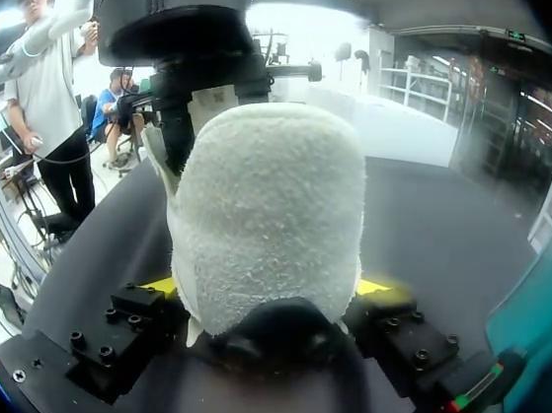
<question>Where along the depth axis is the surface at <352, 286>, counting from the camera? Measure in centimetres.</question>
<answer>The camera is 7.1 centimetres from the surface at <352, 286>.</answer>
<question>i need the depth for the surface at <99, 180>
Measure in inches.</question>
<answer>It's about 68.2 inches away.</answer>
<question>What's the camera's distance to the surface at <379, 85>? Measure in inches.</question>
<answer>I'd estimate 147.2 inches.</answer>
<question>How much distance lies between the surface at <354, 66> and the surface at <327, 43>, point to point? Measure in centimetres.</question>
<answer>Straight line: 77.8 centimetres.</answer>
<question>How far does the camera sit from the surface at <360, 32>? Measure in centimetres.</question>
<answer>It's 307.3 centimetres away.</answer>
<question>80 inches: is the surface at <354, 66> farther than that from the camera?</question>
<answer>Yes</answer>
